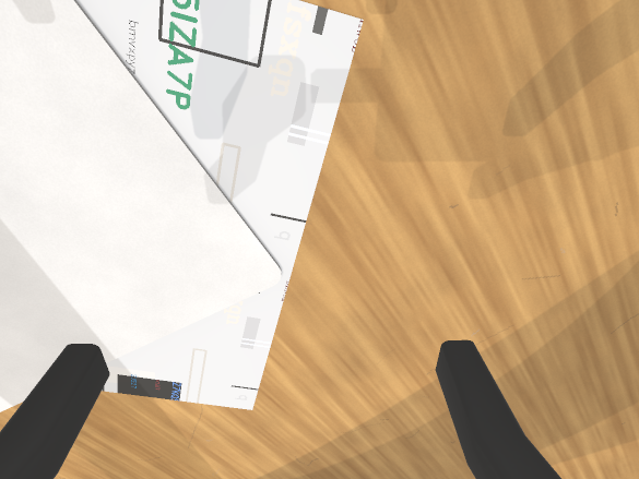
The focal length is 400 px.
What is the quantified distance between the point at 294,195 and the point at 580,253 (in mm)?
133

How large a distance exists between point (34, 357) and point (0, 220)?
0.082 m

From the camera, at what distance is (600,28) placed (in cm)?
13.3

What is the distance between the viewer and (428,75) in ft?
0.458

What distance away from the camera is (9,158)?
0.149 m

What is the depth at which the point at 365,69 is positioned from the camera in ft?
0.452

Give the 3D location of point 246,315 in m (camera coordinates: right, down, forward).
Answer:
(-0.036, 0.037, 0.198)

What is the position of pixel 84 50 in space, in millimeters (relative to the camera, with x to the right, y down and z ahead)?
(-76, -61, 130)

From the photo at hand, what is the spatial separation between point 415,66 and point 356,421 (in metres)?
0.204

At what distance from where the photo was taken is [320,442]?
0.260 metres

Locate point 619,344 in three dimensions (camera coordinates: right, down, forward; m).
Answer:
(0.162, 0.056, 0.218)

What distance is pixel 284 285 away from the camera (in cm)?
18.8

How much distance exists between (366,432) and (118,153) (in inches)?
8.41

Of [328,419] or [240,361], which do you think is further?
[328,419]

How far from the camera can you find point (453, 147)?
0.506 feet

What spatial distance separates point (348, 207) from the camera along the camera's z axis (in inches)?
6.58

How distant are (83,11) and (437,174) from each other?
133 mm

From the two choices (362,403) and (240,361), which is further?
(362,403)

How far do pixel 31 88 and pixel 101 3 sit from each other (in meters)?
0.039

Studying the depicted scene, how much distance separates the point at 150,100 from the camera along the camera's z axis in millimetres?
140
